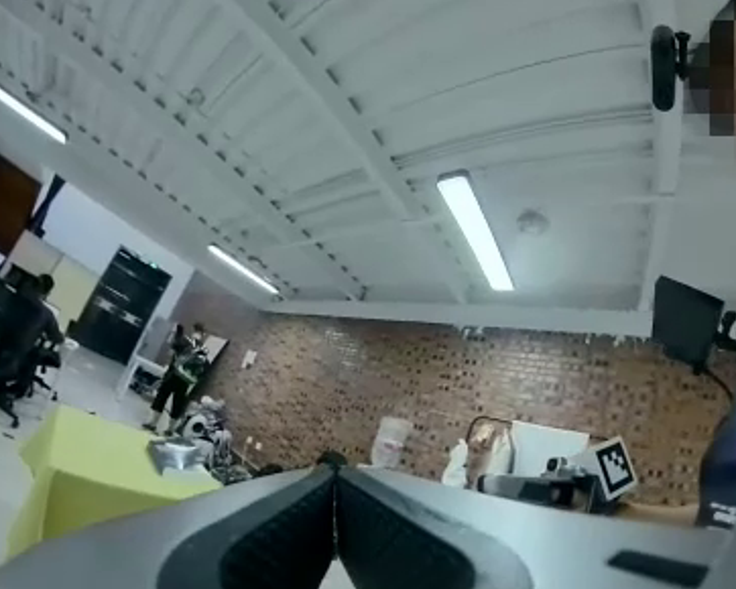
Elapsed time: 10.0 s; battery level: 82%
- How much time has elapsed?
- 10.0 s
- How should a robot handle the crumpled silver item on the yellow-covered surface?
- Grip it lightly from the sides so it isn't crushed, and lift it slowly.
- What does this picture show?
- A tilted view past a gripper's dark fingertips of a room with a brick wall, a white ceiling with long lights, a yellow-covered table and people in the background.
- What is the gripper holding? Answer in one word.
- Nothing
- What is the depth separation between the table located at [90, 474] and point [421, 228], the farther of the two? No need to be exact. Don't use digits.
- One hundred ninety-nine centimetres.
